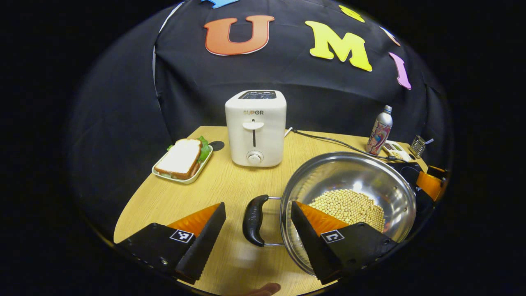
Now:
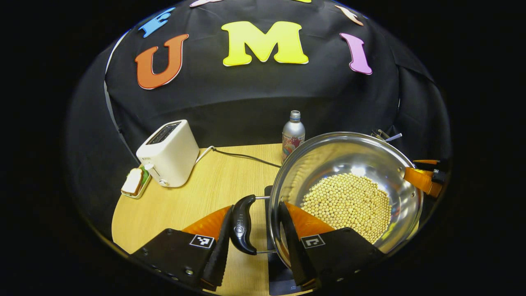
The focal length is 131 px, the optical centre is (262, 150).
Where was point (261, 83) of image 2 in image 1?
[340, 78]
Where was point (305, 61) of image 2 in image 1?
[370, 69]
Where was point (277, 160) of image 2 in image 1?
[362, 148]
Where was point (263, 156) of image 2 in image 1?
[350, 143]
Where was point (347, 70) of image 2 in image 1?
[396, 83]
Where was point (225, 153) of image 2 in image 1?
[311, 136]
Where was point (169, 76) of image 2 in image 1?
[250, 47]
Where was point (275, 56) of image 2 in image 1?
[350, 60]
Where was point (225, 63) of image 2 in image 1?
[311, 52]
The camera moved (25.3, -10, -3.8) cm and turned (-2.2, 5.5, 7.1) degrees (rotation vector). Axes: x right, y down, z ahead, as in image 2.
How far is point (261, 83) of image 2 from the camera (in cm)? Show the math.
Same point in image 1: (340, 78)
Lens distortion: too large to triangulate
Depth: about 47.0 cm
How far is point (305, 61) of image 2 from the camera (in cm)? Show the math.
Same point in image 1: (370, 69)
Lens distortion: too large to triangulate
Depth: about 40.5 cm
